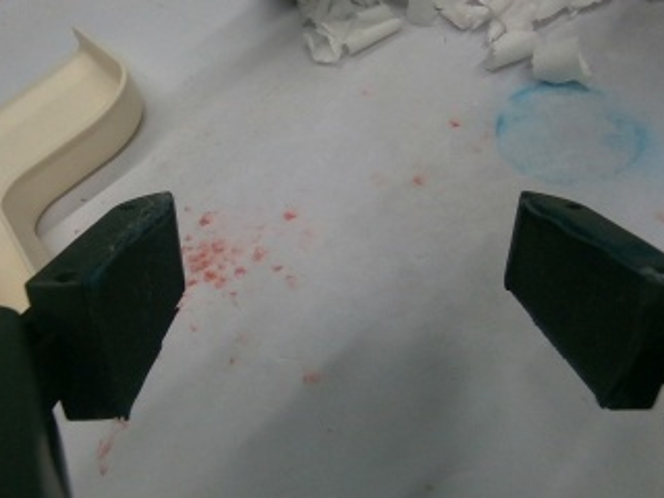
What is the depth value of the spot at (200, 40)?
Roughly 23 centimetres from the viewpoint.
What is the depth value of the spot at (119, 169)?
Roughly 19 centimetres from the viewpoint.
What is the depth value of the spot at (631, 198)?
Roughly 13 centimetres from the viewpoint.
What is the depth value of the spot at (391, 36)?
Roughly 20 centimetres from the viewpoint.
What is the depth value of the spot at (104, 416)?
Roughly 7 centimetres from the viewpoint.
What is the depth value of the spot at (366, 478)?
Roughly 11 centimetres from the viewpoint.
